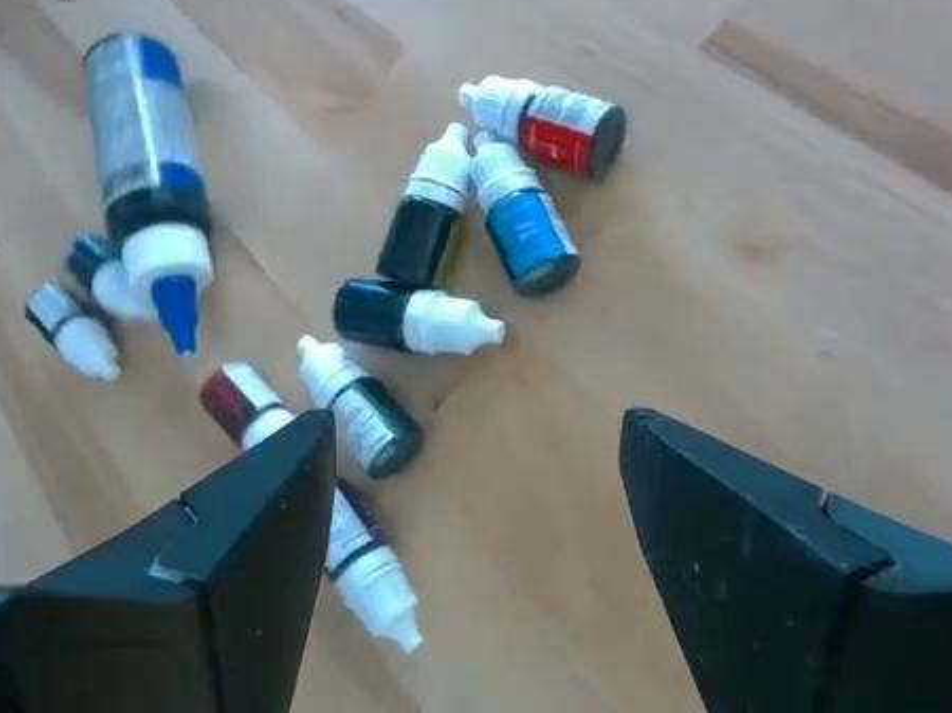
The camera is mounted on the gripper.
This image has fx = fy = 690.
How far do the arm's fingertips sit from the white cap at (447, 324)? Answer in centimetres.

~8 cm

